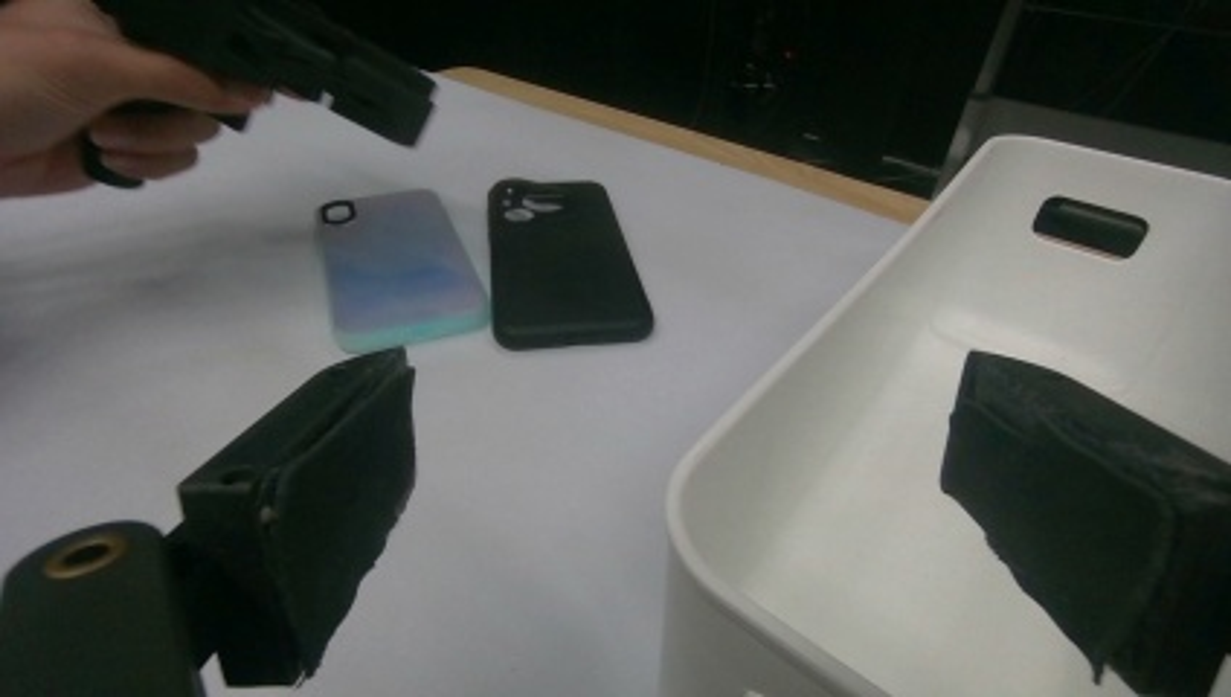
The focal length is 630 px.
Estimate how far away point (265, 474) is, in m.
0.063
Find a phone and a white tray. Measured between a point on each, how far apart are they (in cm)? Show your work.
Phone: pixel (570, 300), depth ≈ 31.1 cm
White tray: pixel (843, 593), depth ≈ 20.2 cm
Offset across the image ≈ 14.0 cm
Depth offset = 31.1 - 20.2 = 10.9 cm
Straight-line distance = sqrt(offset across the image^2 + depth offset^2) = sqrt(14.0^2 + 10.9^2) = 17.7 cm
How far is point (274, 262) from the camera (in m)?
0.346
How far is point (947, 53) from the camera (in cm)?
156.1
